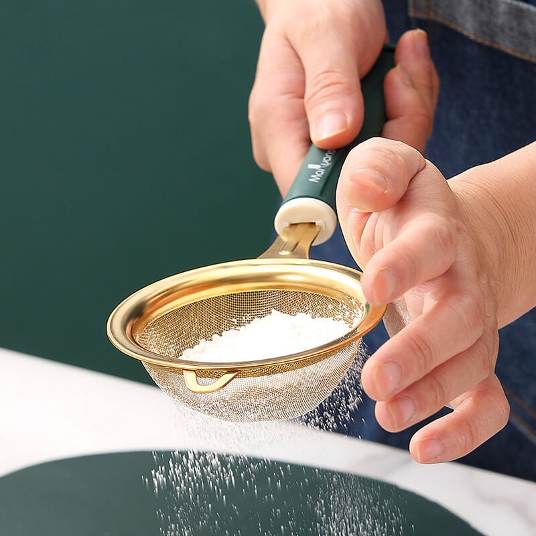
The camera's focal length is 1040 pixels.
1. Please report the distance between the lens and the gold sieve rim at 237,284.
approx. 40 centimetres
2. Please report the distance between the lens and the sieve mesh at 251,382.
approx. 37 centimetres
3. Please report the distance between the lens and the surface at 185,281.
approx. 40 centimetres
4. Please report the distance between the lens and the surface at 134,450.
approx. 47 centimetres
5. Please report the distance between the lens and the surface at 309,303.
approx. 40 centimetres
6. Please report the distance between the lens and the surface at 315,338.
approx. 37 centimetres
